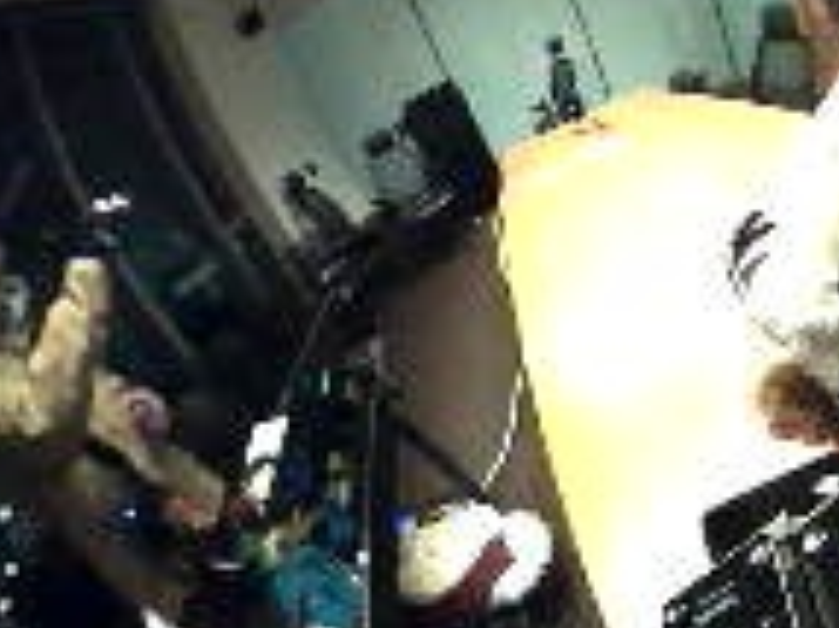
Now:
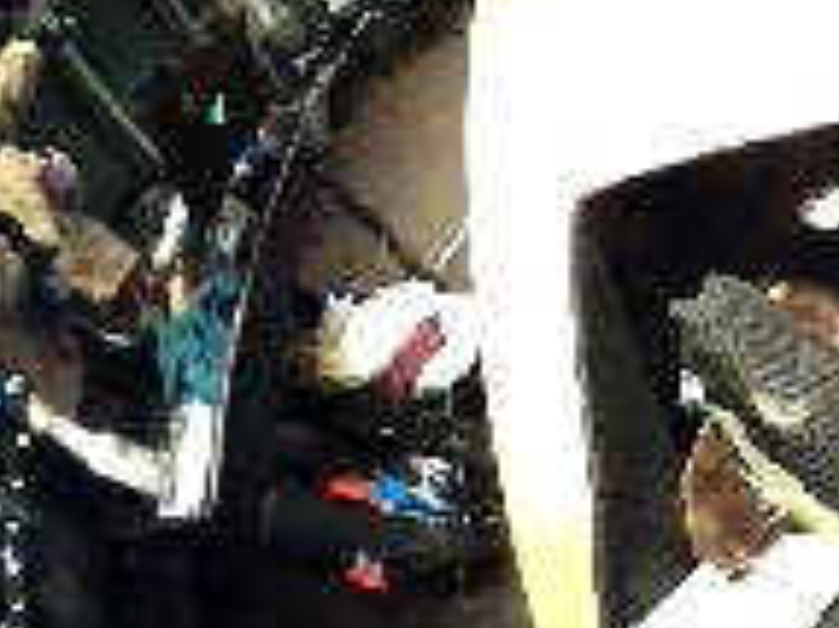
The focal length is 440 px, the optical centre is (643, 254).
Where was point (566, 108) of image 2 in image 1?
[617, 366]
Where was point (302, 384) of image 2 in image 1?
[374, 600]
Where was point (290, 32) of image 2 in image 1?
[314, 244]
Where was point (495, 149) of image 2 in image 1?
[565, 405]
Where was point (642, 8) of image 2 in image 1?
[659, 262]
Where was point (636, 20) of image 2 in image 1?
[657, 275]
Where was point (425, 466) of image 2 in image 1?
out of view
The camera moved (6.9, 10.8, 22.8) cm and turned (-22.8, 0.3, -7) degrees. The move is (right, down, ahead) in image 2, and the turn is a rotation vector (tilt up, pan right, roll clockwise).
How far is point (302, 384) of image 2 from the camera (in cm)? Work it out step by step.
In image 1: (374, 600)
Lens distortion: too large to triangulate
Depth by eye ≈ 101.2 cm
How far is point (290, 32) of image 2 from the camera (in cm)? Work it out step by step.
In image 1: (314, 244)
Lens distortion: too large to triangulate
Depth by eye ≈ 252.7 cm
